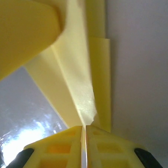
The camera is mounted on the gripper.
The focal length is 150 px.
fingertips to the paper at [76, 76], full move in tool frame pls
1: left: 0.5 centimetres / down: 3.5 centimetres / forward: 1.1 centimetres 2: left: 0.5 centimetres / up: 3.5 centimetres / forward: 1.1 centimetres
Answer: 2
